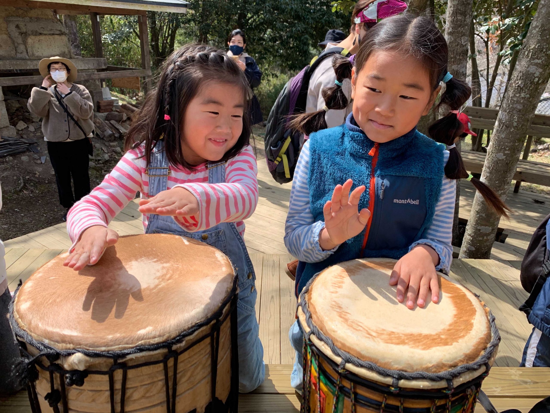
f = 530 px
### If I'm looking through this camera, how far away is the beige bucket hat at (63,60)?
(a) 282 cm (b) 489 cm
b

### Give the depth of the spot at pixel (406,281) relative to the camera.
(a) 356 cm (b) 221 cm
b

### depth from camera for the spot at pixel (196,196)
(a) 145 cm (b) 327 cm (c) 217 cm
c

